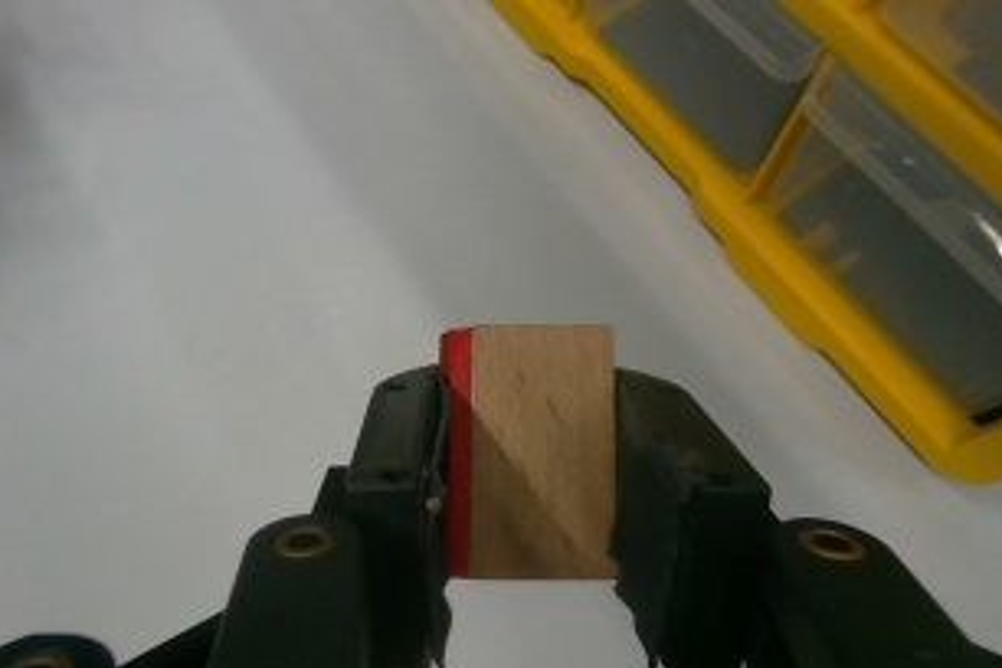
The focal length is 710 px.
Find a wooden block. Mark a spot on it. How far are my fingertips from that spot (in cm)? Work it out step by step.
Where the fingertips would meet: pixel (509, 447), depth ≈ 11.2 cm
Wooden block: pixel (528, 371), depth ≈ 9.6 cm
Ahead = object depth - fingertip depth = 9.6 - 11.2 = -1.6 cm
Right of the fingertips ≈ 0.1 cm
Down from the fingertips ≈ -1.1 cm
Total distance = √(ahead² + right² + down²) = √((-1.6)² + 0.1² + (-1.1)²) = 1.9 cm
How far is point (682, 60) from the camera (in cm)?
27.8
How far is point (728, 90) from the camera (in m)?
0.27
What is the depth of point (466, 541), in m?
0.09
